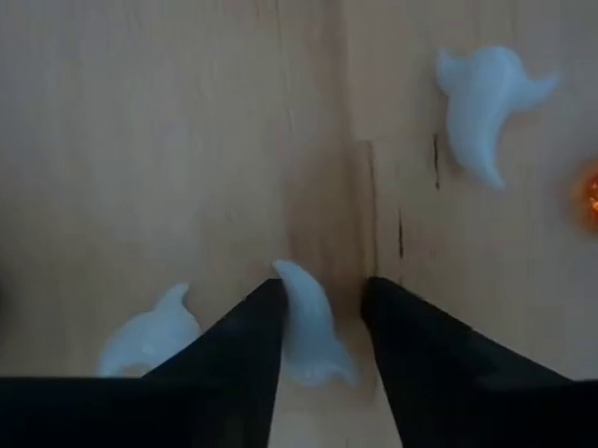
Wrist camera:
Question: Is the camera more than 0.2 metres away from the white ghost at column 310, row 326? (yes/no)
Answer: no

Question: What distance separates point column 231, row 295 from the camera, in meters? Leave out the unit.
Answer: 0.095

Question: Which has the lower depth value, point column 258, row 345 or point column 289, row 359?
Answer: point column 258, row 345

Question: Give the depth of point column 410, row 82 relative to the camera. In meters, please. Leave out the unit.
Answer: 0.089

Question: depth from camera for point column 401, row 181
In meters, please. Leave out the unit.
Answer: 0.090

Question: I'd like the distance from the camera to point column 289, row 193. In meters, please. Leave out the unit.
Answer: 0.091

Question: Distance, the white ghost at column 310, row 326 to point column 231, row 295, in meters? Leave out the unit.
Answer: 0.020

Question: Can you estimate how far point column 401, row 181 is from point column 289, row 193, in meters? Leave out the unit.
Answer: 0.025

